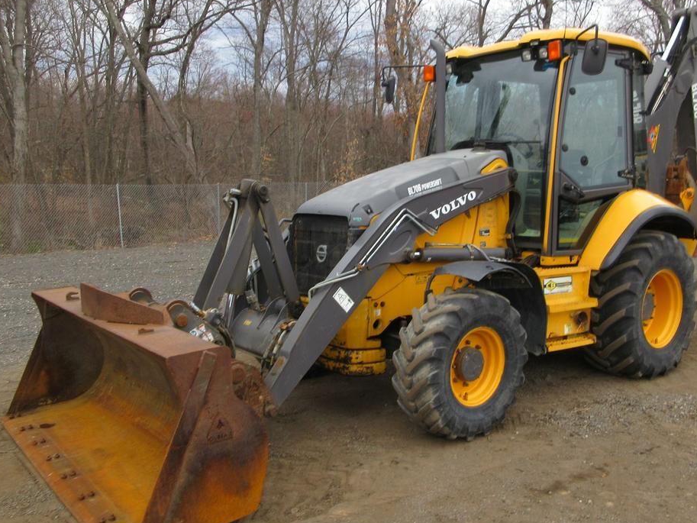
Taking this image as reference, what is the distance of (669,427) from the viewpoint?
4.55 m

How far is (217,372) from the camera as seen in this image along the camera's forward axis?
132 inches

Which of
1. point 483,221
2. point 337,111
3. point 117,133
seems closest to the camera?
point 483,221

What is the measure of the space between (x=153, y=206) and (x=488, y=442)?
47.2ft

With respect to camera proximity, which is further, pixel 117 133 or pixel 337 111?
pixel 337 111

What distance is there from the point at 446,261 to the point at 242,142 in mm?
29400

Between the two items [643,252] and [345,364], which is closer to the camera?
[345,364]

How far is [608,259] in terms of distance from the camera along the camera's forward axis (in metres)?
5.13

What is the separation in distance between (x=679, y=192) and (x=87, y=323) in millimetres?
5319

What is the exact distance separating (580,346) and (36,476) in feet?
12.7

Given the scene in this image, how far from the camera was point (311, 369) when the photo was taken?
18.4 feet

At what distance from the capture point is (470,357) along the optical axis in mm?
4358

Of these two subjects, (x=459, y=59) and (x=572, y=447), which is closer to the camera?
(x=572, y=447)

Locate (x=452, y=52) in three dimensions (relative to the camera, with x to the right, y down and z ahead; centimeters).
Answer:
(85, -172, 562)

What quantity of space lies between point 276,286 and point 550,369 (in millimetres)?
2714

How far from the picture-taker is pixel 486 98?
539 cm

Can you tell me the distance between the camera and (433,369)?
4065 millimetres

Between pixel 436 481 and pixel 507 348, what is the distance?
3.49 feet

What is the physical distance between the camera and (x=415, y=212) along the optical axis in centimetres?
453

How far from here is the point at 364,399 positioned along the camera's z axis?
527 centimetres

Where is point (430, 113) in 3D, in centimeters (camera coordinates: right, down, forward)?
(71, -129, 597)

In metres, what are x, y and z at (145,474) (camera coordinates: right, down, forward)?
(-1.06, 1.12, 3.68)

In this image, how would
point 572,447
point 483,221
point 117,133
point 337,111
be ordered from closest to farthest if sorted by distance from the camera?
point 572,447
point 483,221
point 117,133
point 337,111
